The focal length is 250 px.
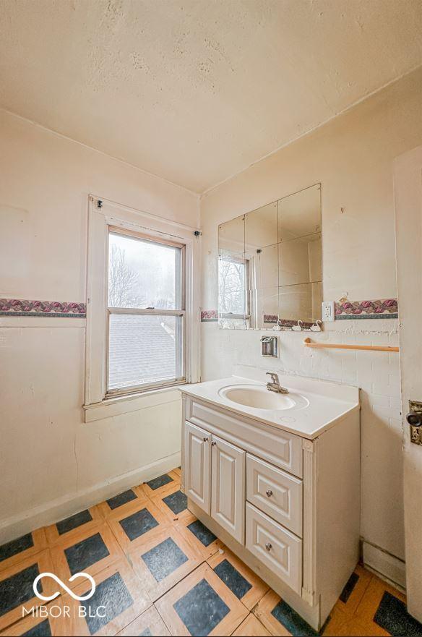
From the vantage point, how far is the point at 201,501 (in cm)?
132

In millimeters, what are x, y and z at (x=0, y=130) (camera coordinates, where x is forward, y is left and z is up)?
(1315, 1107, 987)

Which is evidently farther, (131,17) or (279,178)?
(279,178)

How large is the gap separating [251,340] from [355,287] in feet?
2.41

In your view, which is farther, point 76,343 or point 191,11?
point 76,343

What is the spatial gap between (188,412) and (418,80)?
1.92 meters

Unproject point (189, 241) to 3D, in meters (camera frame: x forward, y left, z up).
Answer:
(2.09, 0.18, 0.64)

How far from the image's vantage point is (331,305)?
4.39 ft

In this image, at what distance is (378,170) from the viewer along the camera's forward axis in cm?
119

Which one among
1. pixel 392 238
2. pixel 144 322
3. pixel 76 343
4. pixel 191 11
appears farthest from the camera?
pixel 144 322

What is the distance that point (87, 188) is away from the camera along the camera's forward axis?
1592mm

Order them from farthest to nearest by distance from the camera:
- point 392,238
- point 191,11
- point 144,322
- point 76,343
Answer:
point 144,322
point 76,343
point 392,238
point 191,11

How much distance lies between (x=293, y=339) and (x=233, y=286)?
0.62 metres

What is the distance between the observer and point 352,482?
113cm

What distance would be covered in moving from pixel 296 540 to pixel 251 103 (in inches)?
76.8

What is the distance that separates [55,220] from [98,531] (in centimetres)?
174

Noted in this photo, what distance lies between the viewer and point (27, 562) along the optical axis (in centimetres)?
116

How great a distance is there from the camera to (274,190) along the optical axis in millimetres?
1638

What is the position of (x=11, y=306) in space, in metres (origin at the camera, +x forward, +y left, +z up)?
(1.33, 1.06, 0.07)

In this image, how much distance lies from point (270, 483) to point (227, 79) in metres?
1.79

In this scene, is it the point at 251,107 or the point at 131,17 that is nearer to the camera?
the point at 131,17

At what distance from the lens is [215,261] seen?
6.66ft

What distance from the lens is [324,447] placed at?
3.13 ft
